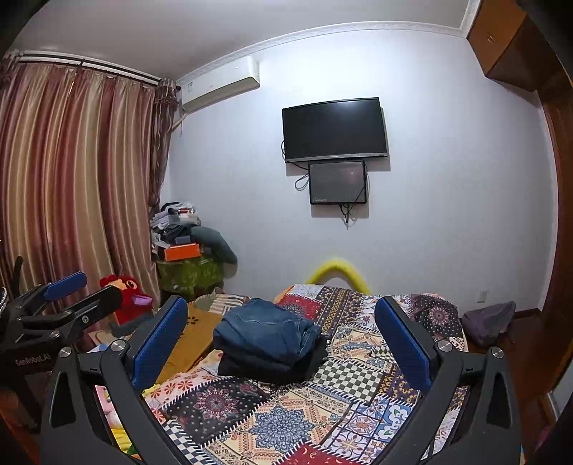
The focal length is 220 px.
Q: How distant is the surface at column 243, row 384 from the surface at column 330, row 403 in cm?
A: 19.2 centimeters.
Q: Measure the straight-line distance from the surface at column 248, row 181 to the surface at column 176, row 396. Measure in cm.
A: 159.2 centimeters.
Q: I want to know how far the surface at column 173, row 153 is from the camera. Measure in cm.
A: 203.5 centimeters.
